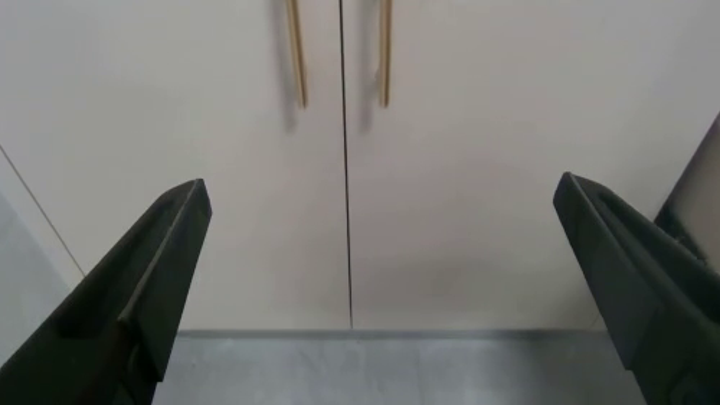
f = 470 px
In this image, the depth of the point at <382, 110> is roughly 46.4 cm.
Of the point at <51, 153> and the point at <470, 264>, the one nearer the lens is the point at <51, 153>.
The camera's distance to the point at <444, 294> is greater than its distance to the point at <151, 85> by 23.6 cm.
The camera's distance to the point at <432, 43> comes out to 41.9 cm.
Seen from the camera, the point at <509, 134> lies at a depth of 48.9 cm.
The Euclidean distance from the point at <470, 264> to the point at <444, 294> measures 7.1 cm.
